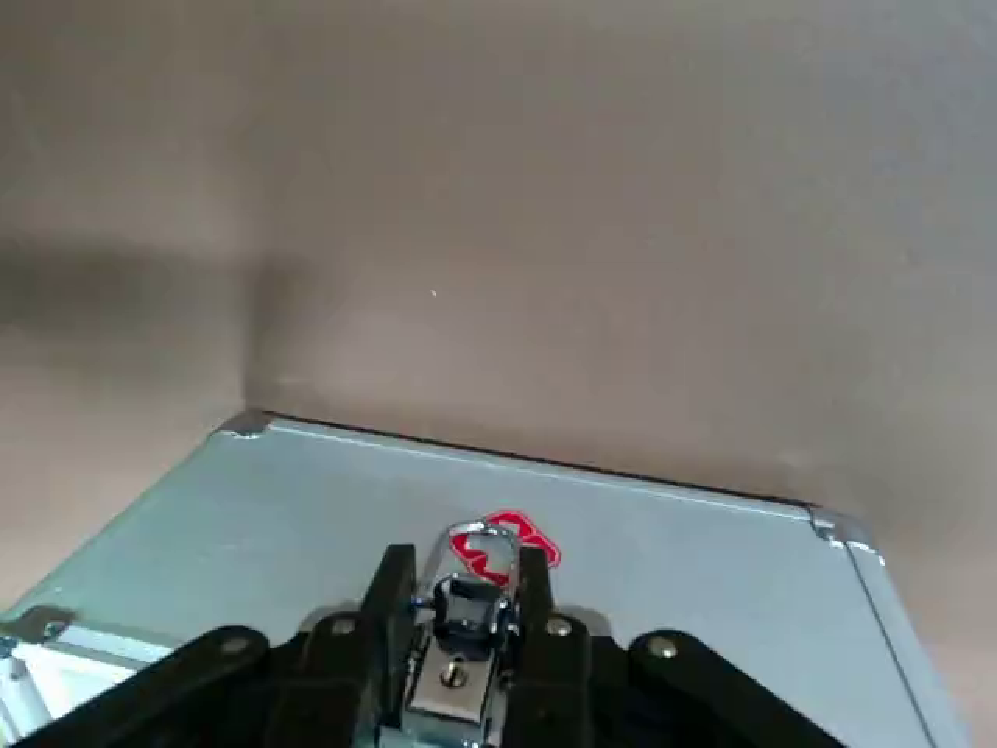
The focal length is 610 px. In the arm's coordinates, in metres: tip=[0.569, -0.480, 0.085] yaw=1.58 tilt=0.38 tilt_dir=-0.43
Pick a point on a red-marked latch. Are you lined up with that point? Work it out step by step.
Red-marked latch: pixel (461, 544)
Going straight down, the gripper lands at: (469, 578)
Offset right in the image ≈ -0.010 m
Offset up in the image ≈ -0.016 m (measured parallel to the ground, though from here the point appears above the landing spot)
Image right, in the arm's axes = (cos(yaw), sin(yaw)) = (cos(1.58), sin(1.58)) = (-0.009, 1.000)
Image up, in the arm's axes = (-sin(yaw), cos(yaw)) = (-1.000, -0.009)
Move = offset right × image right + offset up × image up = -0.010 × (-0.009, 1.000) + (-0.016) × (-1.000, -0.009) = (0.016, -0.010) m
Target = tip + move = (0.569, -0.480) + (0.016, -0.010) = (0.585, -0.490) m
Length of the move = √(0.016² + (-0.010)²) = 0.019 m
Lined up (within 0.02 m)? 0.019 < 0.02, so yes
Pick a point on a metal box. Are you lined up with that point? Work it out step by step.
Metal box: pixel (265, 533)
Going straight down, the gripper lands at: (469, 578)
Offset right in the image ≈ -0.070 m
Offset up in the image ≈ -0.011 m (measured parallel to the ground, though from here the point appears above the landing spot)
Image right, in the arm's axes = (cos(yaw), sin(yaw)) = (cos(1.58), sin(1.58)) = (-0.009, 1.000)
Image up, in the arm's axes = (-sin(yaw), cos(yaw)) = (-1.000, -0.009)
Move = offset right × image right + offset up × image up = -0.070 × (-0.009, 1.000) + (-0.011) × (-1.000, -0.009) = (0.012, -0.070) m
Target = tip + move = (0.569, -0.480) + (0.012, -0.070) = (0.581, -0.550) m
Length of the move = √(0.012² + (-0.070)²) = 0.071 m
Lined up (within 0.02 m)? 0.071 ≥ 0.02, so no
